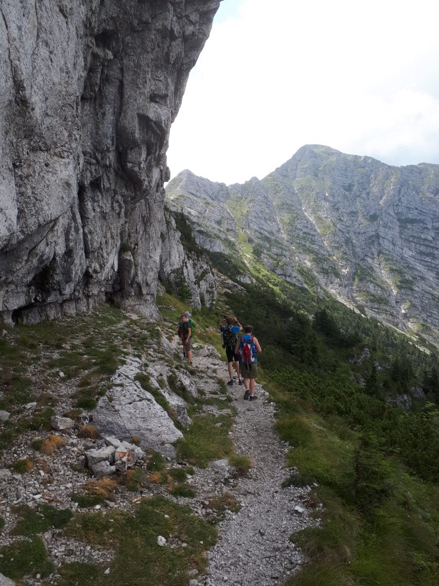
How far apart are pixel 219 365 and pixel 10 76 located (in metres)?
18.4

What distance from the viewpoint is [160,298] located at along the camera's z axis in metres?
43.2

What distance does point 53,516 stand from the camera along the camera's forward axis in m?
6.29

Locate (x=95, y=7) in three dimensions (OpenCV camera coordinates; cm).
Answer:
(-814, -1870, 2078)

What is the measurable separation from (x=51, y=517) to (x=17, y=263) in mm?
13313

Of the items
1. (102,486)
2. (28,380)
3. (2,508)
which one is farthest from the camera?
(28,380)

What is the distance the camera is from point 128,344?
1892 cm

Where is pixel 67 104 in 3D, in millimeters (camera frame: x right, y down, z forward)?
(-8349, -10323, 17391)

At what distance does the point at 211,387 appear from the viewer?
17422 mm

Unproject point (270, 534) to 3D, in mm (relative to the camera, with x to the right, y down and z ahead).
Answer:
(1142, 5390, 7082)

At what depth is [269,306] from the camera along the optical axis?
7431 cm

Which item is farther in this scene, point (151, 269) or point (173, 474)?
point (151, 269)

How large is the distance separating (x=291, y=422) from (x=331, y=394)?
8.52 metres

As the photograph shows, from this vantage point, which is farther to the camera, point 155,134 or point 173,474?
point 155,134

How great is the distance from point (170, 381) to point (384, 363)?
71.4 metres

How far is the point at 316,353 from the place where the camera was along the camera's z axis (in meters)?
46.4

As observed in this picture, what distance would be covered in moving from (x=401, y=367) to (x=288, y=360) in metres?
41.8

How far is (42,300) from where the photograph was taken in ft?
64.2

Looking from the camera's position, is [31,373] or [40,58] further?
[40,58]

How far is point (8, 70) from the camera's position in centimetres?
1150

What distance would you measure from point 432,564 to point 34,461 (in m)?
9.09

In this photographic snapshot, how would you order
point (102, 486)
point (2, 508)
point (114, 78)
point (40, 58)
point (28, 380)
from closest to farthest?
point (2, 508) < point (102, 486) < point (28, 380) < point (40, 58) < point (114, 78)

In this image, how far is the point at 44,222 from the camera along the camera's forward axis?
15.9 meters
